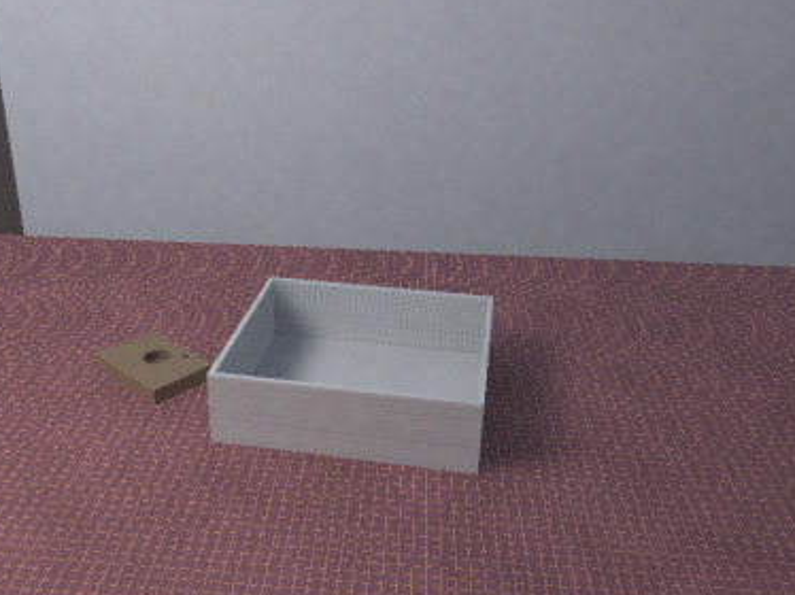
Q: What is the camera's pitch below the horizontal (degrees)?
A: 25
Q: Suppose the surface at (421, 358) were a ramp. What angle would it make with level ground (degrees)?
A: 2
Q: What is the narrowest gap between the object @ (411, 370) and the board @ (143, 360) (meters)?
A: 0.03
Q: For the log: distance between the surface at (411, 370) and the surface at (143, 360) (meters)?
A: 0.23
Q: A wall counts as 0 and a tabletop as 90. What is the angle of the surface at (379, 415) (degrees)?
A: 0
